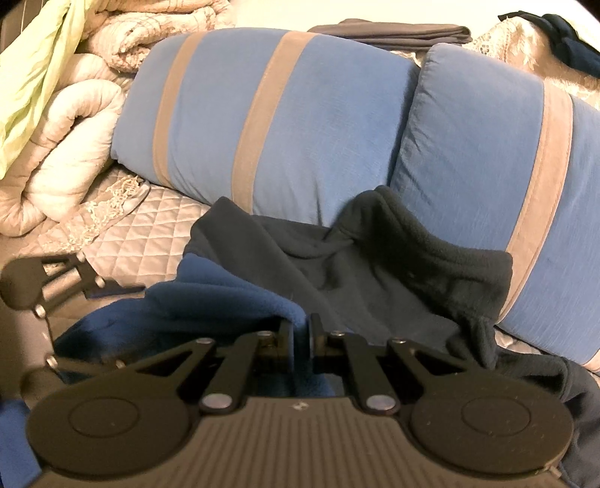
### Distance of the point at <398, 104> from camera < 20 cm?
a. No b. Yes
a

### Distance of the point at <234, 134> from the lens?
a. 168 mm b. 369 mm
b

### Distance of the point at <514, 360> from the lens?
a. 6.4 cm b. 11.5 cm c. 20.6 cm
c

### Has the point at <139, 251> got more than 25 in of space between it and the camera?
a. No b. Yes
a

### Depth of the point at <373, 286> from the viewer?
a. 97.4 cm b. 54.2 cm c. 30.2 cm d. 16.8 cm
c

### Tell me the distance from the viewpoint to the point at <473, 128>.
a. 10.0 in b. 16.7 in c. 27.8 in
a

